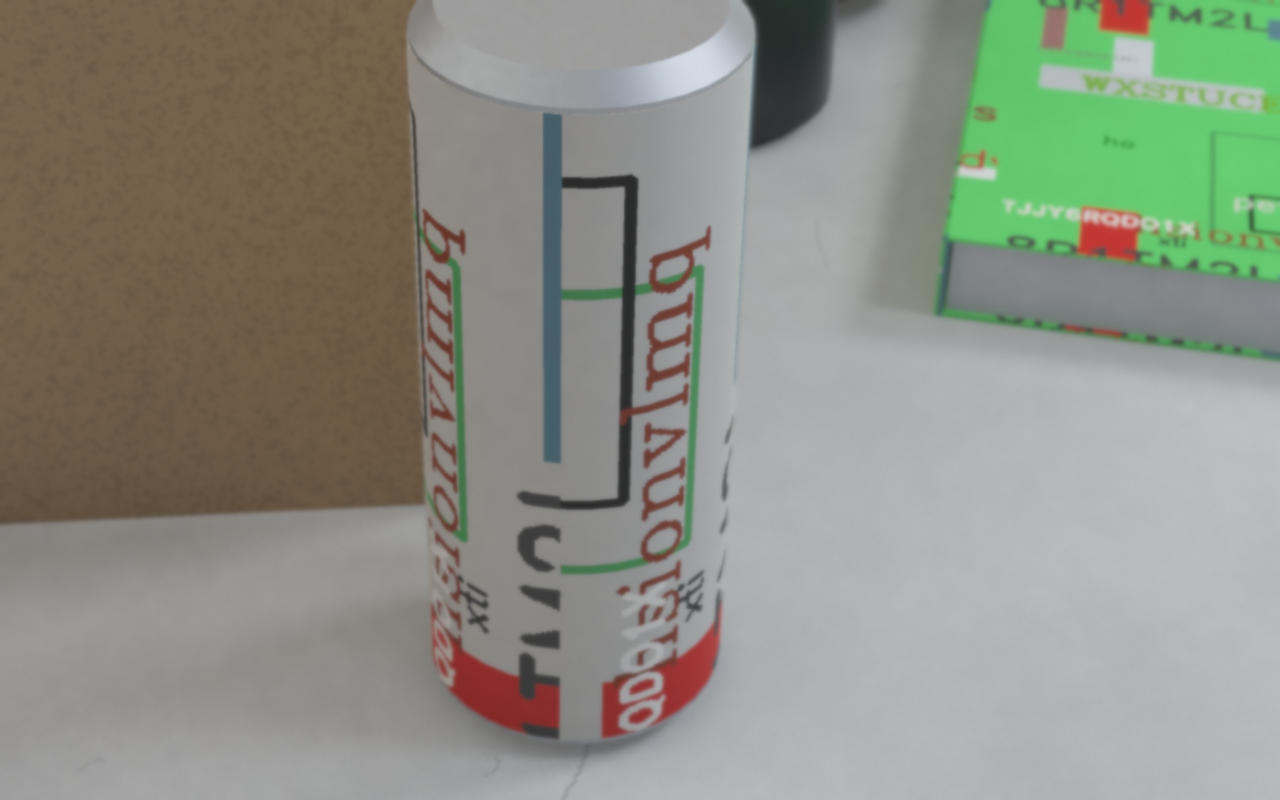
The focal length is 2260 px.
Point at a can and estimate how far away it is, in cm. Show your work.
Position in the image: (578, 348)
Edges: (420, 372), (735, 372)
Apparent size = 735 - 420 = 315 px
Actual size ≈ 5.1 cm
Depth = focal length · actual size / apparent size = 2260 · 5.1 / 315 = 36.6 cm
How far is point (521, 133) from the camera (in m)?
0.327
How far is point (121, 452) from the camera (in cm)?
44.1
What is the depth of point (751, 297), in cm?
52.1
